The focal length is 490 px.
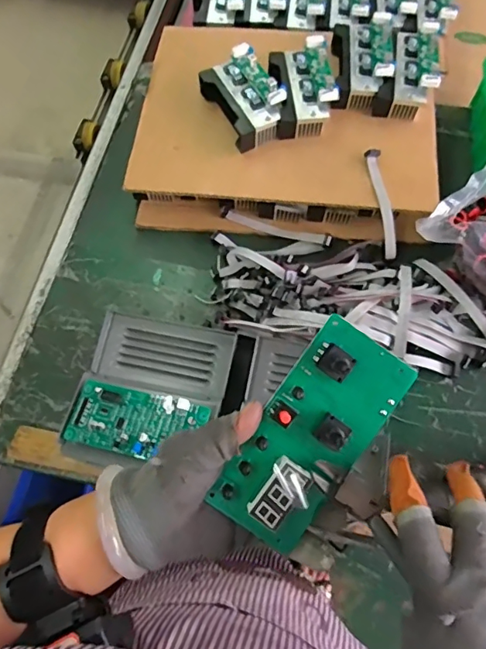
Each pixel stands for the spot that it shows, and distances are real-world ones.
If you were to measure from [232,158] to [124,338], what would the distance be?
0.281 meters

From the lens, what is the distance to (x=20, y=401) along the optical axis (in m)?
0.577

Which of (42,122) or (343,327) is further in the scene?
(42,122)

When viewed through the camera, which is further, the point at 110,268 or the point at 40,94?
the point at 40,94

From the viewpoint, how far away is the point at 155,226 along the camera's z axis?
0.670 m

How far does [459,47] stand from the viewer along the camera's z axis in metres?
0.840

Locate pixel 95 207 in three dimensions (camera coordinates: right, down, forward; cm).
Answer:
(-21.0, -16.7, 69.2)

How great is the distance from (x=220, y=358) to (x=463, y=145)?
50.5 centimetres

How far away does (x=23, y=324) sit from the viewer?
0.621 m

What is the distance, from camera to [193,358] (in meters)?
0.549

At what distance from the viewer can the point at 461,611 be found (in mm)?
228

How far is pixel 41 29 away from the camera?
1007 mm

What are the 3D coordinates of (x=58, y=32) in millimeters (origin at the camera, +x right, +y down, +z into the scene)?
(-391, -619, 1029)

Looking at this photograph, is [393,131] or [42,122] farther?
[42,122]

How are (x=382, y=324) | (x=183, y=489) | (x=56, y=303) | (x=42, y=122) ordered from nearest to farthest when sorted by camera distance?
(x=183, y=489)
(x=382, y=324)
(x=56, y=303)
(x=42, y=122)

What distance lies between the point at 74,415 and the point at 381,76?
0.565 meters

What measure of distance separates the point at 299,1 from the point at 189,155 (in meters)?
0.320

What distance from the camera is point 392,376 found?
0.294 meters

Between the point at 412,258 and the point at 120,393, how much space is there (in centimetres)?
41.0

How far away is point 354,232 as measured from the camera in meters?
0.653

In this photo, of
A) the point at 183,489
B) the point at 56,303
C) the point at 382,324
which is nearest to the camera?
the point at 183,489

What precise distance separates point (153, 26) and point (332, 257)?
546 mm

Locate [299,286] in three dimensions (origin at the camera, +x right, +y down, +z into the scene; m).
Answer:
(0.068, -0.046, 0.585)
